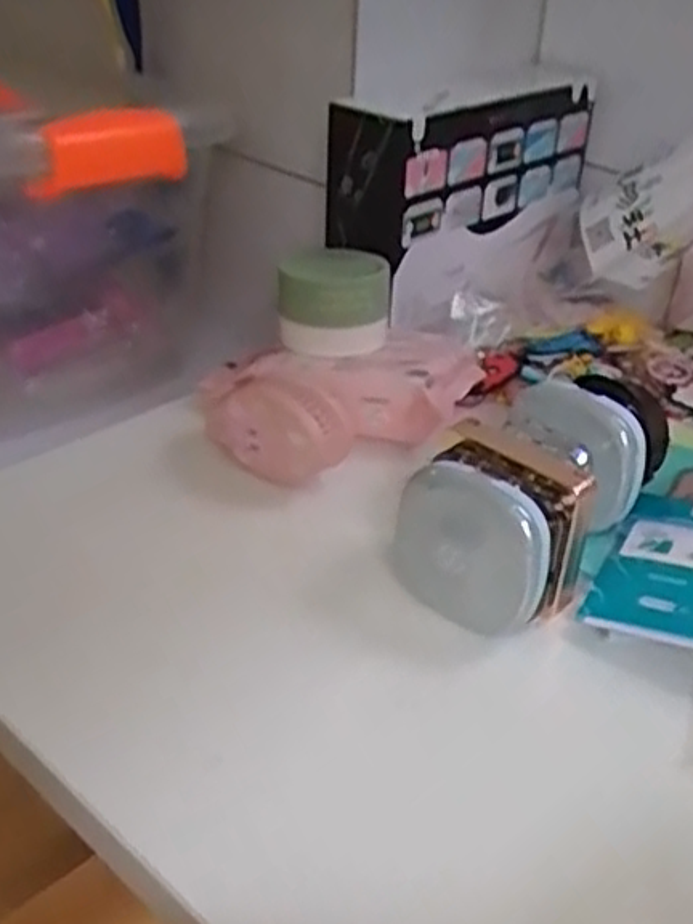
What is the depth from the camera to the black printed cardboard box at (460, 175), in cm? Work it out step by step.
Edge pixels: (325, 191), (584, 163)
Physical size across the view ≈ 17.6 cm
Apparent size = √((584 − 325)² + (191 − 163)²) = 261 px
Focal length ≈ 980 px
Depth = focal length × physical size ÷ apparent size = 980 × 17.6 ÷ 261 = 66.1 cm
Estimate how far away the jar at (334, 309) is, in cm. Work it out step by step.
Edge pixels: (277, 302), (389, 302)
Physical size across the view ≈ 6.8 cm
Apparent size = 389 − 277 = 112 px
Depth = focal length × physical size ÷ apparent size = 980 × 6.8 ÷ 112 = 59.5 cm
